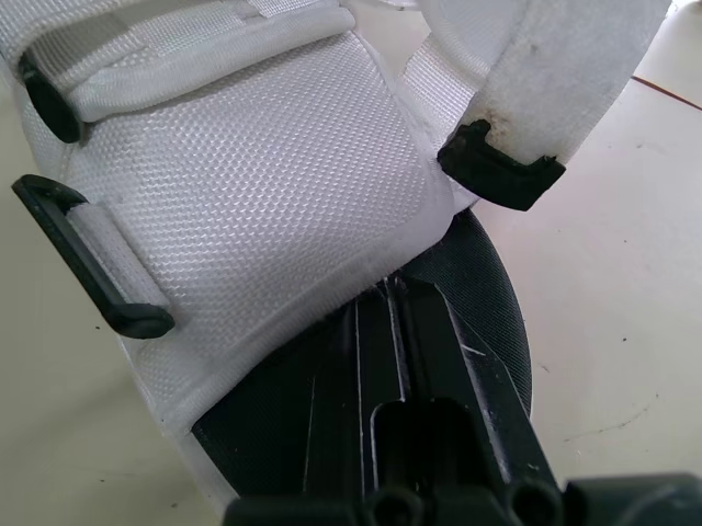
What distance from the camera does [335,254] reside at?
0.08 metres

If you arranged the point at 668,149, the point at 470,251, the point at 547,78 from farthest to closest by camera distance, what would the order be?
the point at 668,149 > the point at 470,251 > the point at 547,78

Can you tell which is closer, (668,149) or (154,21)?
(154,21)

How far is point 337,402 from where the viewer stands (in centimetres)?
6.1

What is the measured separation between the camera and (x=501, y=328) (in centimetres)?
9.7

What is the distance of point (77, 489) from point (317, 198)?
85 millimetres

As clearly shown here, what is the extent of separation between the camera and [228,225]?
0.08 m

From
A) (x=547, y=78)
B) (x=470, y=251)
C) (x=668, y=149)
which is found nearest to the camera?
(x=547, y=78)

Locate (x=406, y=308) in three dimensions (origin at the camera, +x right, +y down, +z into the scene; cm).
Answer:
(1.0, 0.8, 7.8)

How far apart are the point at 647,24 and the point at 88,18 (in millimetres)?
96

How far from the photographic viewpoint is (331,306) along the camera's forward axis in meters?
0.08

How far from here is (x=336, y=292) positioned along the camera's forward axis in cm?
8.1

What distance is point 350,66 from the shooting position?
0.10 m

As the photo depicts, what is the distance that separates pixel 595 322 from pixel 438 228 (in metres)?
0.07

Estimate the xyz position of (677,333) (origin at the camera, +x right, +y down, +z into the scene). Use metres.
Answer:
(0.100, 0.021, 0.132)

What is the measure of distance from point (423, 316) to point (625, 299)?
0.324 feet

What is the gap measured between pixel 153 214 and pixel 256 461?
0.05 metres

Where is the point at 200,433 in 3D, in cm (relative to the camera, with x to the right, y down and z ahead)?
(-2.8, 3.1, 8.0)

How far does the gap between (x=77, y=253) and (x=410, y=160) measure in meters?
0.06

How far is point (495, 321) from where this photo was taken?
9.7 centimetres

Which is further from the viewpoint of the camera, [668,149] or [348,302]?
[668,149]

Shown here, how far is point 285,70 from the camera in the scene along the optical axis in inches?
3.69

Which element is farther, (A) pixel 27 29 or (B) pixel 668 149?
(B) pixel 668 149
